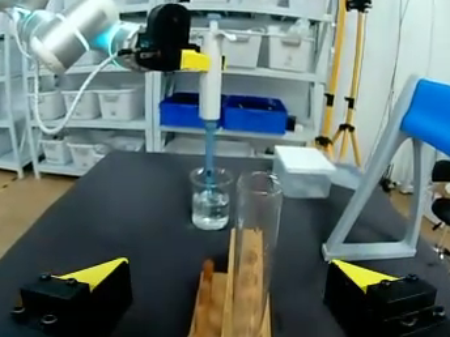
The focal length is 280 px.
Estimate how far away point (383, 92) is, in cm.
220.9
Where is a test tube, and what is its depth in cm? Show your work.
Position in the image: (253, 265)
Opposite edges: (235, 260), (273, 262)
Size in pixels = √((273 − 235)² + (262 − 260)²) = 38 px
Real size ≈ 1.9 cm
Distance from the camera = focal length × real size ÷ size in pixels = 280 × 1.9 ÷ 38 = 14.0 cm
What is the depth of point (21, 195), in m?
1.781
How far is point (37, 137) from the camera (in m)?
2.108
